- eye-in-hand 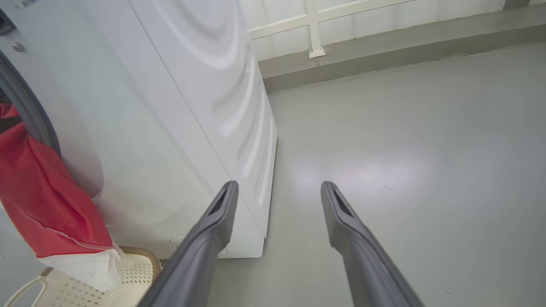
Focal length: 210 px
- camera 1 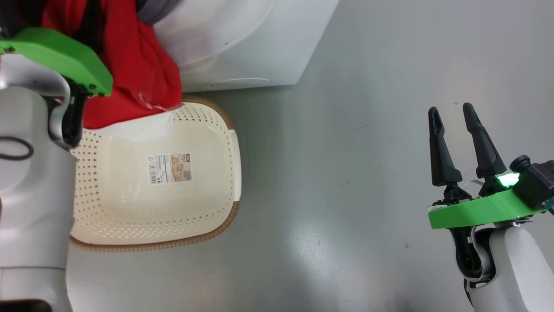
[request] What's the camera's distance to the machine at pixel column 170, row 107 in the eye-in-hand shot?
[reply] 209mm
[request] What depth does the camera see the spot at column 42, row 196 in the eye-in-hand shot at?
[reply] 250mm
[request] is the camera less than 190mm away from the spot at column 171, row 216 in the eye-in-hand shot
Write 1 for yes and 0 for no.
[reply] 0
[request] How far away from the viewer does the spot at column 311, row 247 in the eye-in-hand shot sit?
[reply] 436mm
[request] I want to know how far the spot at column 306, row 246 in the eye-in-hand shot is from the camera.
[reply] 440mm
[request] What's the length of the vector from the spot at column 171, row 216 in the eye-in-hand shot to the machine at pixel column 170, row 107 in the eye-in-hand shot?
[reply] 180mm
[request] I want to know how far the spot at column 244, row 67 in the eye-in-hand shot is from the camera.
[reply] 458mm
